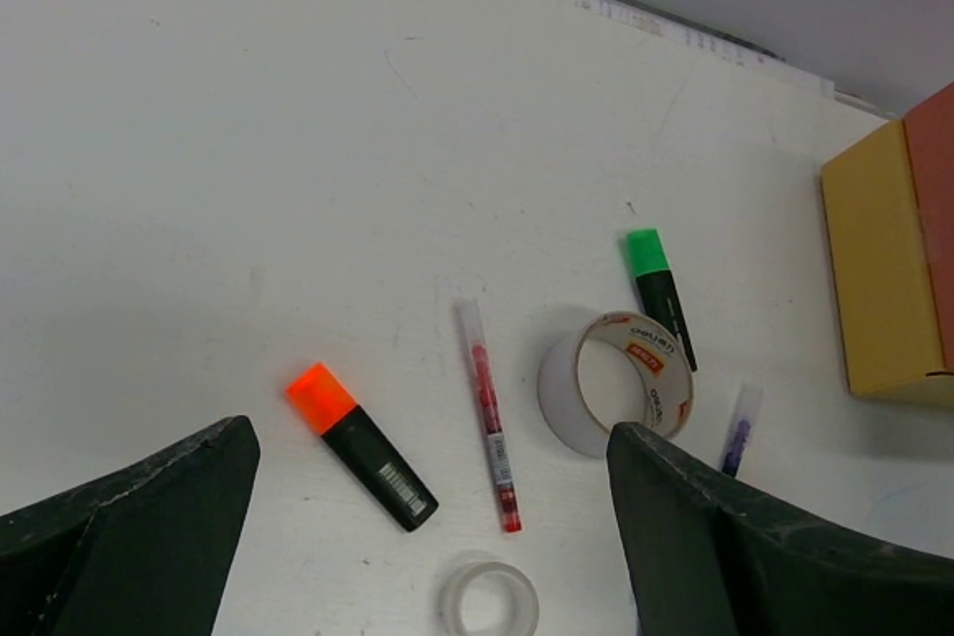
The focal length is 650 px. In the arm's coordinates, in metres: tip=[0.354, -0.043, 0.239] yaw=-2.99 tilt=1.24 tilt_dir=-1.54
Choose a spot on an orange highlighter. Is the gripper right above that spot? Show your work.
Orange highlighter: at (363, 447)
Where the gripper would land: (303, 520)
Offset right in the picture ≈ 0.027 m
Offset up in the picture ≈ 0.038 m
Picture right, in the arm's axes = (cos(yaw), sin(yaw)) = (cos(-2.99), sin(-2.99)) = (-0.989, -0.151)
Picture up, in the arm's axes = (-sin(yaw), cos(yaw)) = (0.151, -0.989)
Move = offset right × picture right + offset up × picture up = 0.027 × (-0.989, -0.151) + 0.038 × (0.151, -0.989) = (-0.021, -0.042) m
Goal = tip + move = (0.354, -0.043) + (-0.021, -0.042) = (0.333, -0.085) m
Distance to move = √((-0.021)² + (-0.042)²) = 0.047 m
Lined up (within 0.02 m)? 0.047 ≥ 0.02, so no
